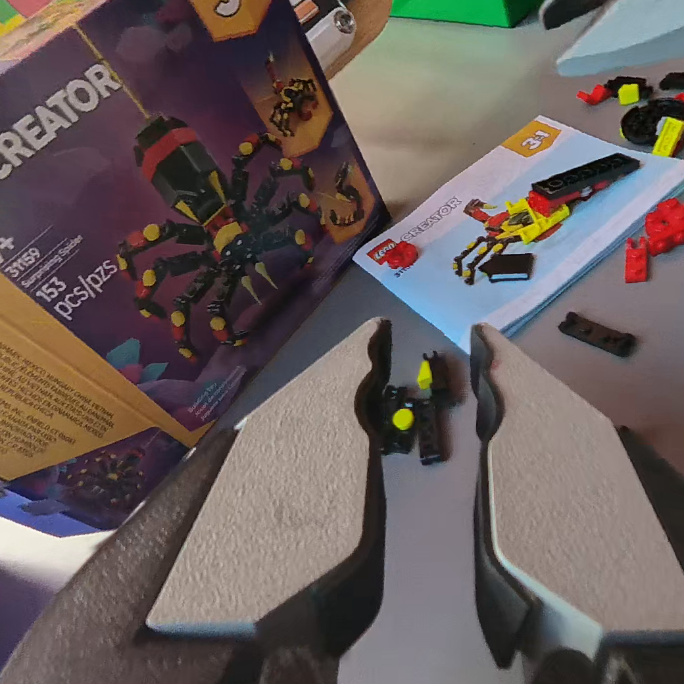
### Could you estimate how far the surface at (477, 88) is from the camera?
35 centimeters, roughly.

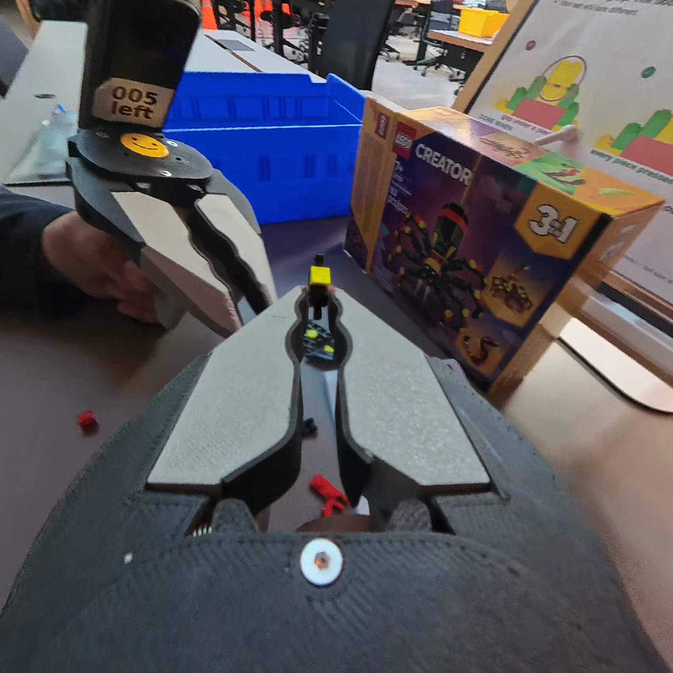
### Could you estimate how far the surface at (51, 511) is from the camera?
18 centimeters, roughly.

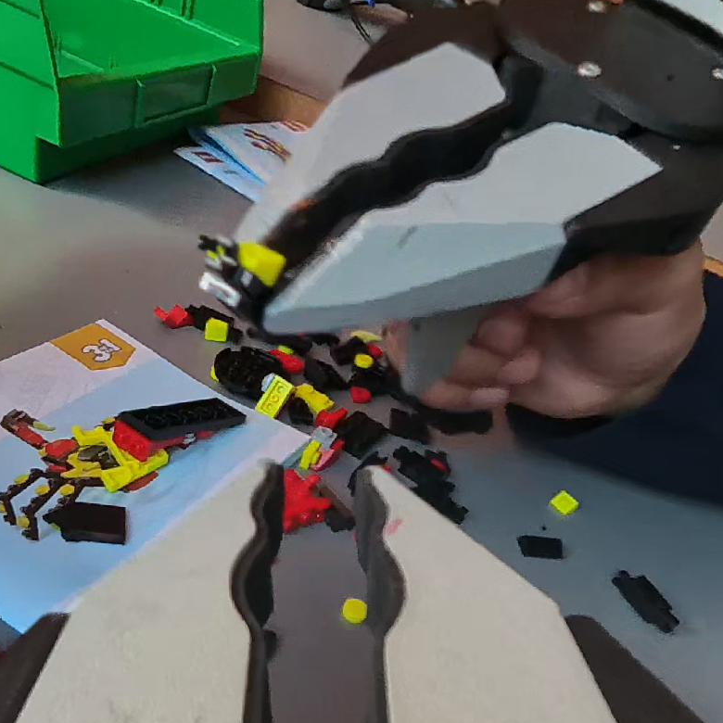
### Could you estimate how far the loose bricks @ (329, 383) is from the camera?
32 centimeters, roughly.

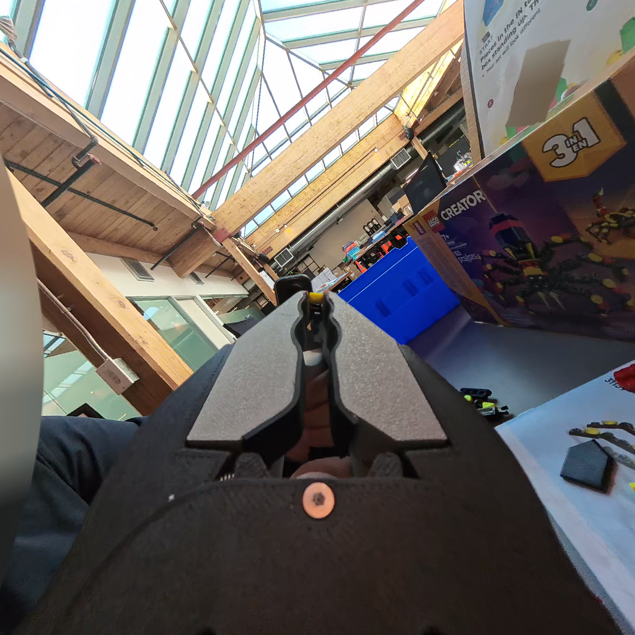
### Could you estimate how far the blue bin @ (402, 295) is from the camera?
36 centimeters, roughly.

